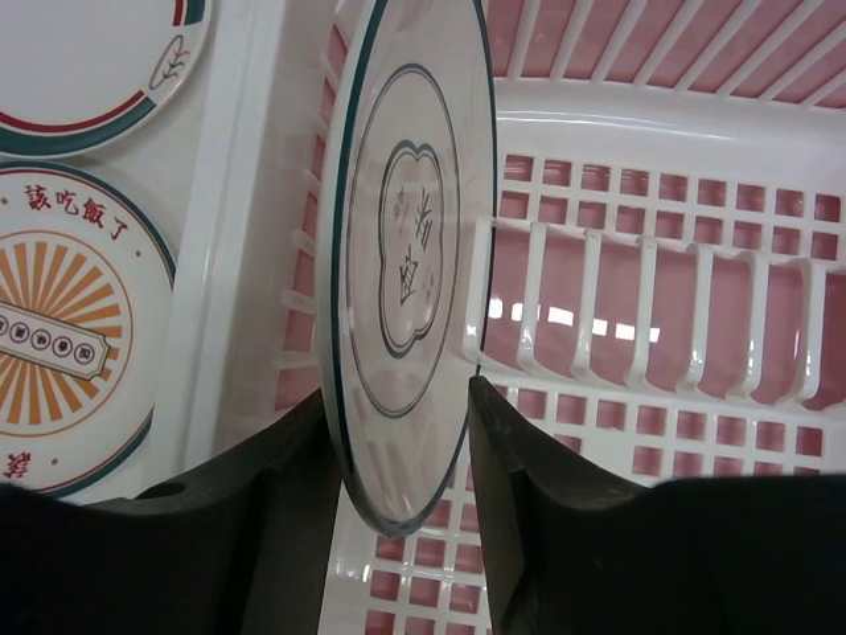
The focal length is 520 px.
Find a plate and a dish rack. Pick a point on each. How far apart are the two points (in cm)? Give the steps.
Plate: pixel (86, 265), depth ≈ 27.9 cm
Dish rack: pixel (665, 304), depth ≈ 26.1 cm
Gap across the image ≈ 30.4 cm
Depth gap = 27.9 - 26.1 = 1.8 cm
Distance = sqrt(gap across the image^2 + depth gap^2) = sqrt(30.4^2 + 1.8^2) = 30.5 cm
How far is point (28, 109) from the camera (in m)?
0.283
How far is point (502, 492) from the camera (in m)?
0.076
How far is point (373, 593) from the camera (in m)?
0.256
